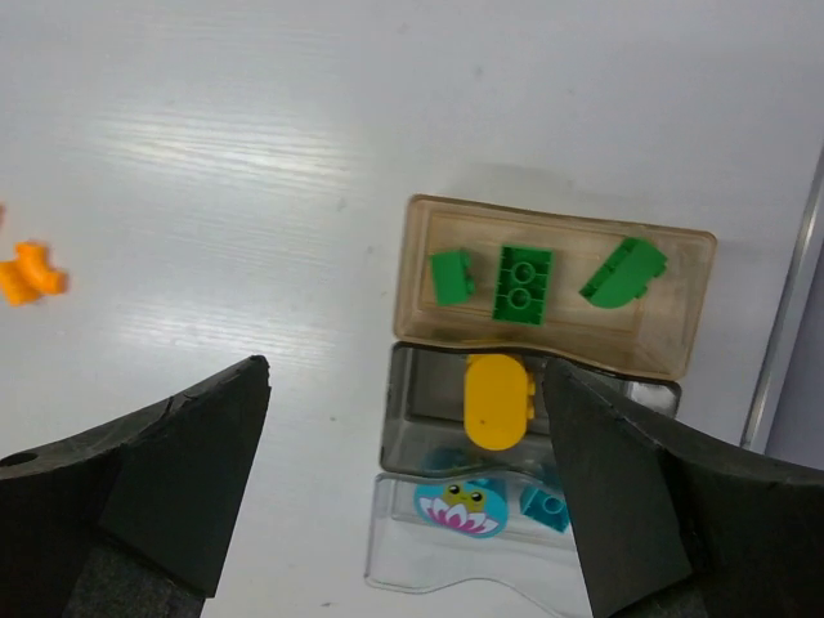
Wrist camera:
The teal brick near (x=547, y=509) and the tan-brown open box near (x=415, y=277): which one is farther from the gripper's fingertips?

The teal brick.

Which direction, right or left, takes the gripper farther from the yellow-orange oval brick near (x=496, y=399)?

Left.

Can you tell me whether moving the gripper 100 mm forward would bring its fingertips beyond the yellow-orange oval brick near (x=496, y=399)? True or false?

True.

Considering only the image's vertical axis, to reach the yellow-orange oval brick near (x=496, y=399), which way does the teal brick near (x=547, y=509) need to move?

Up.

